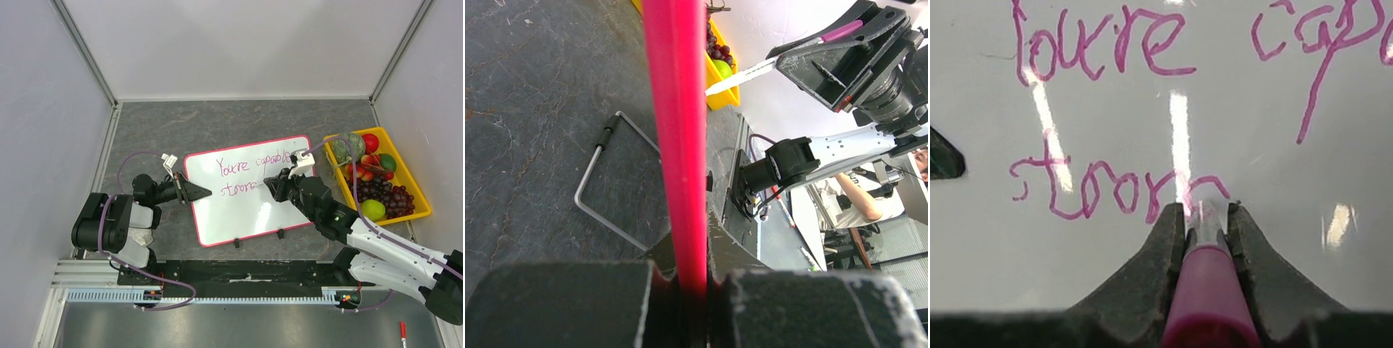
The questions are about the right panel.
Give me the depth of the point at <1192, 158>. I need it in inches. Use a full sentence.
Measured from the camera, the point at <1192, 158> is 8.8 inches away.
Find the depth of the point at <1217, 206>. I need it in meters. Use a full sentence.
Seen from the camera, the point at <1217, 206> lies at a depth of 0.223 meters.
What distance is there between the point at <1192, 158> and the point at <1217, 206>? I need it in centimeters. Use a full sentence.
The vector from the point at <1192, 158> to the point at <1217, 206> has a length of 2.3 centimeters.
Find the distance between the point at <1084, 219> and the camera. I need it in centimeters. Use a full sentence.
The range from the camera to the point at <1084, 219> is 25.8 centimeters.
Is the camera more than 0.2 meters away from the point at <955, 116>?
Yes
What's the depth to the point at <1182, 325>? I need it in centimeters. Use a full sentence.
In camera coordinates, the point at <1182, 325> has a depth of 7.2 centimeters.
